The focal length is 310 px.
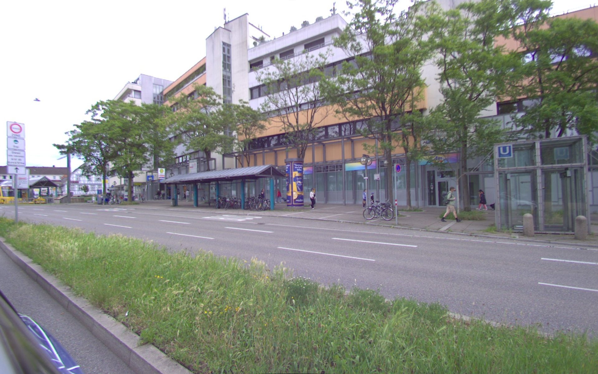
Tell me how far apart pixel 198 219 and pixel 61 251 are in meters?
15.3

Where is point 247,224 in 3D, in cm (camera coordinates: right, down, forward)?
(-264, 211, 1738)

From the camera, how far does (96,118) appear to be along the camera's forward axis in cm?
3852

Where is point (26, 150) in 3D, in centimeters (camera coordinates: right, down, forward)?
(-1067, -136, 1237)

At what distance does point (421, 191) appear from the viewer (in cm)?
2797

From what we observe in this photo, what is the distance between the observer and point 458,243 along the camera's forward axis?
1027cm

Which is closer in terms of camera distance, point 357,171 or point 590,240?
point 590,240

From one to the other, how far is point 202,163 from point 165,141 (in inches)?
464

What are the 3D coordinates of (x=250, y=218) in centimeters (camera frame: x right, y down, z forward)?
(-292, 216, 2087)

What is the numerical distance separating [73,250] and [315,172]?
90.9 feet

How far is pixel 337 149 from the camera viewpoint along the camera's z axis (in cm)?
3281

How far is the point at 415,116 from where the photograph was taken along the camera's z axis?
60.0ft

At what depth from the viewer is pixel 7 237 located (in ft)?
28.6

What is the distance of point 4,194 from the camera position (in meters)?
57.0

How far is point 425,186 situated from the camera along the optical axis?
91.1 feet

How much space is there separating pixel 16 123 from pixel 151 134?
110 feet

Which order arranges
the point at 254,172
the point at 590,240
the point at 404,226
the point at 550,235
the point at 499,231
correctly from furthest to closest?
the point at 254,172
the point at 404,226
the point at 499,231
the point at 550,235
the point at 590,240

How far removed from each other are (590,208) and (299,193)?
56.7 ft

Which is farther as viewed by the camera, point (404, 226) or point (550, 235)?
point (404, 226)

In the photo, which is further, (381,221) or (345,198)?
(345,198)

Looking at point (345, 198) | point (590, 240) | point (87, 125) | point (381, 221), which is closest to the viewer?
point (590, 240)

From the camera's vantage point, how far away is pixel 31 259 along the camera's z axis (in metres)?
6.14

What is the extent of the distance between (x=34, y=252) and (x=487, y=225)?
55.5ft
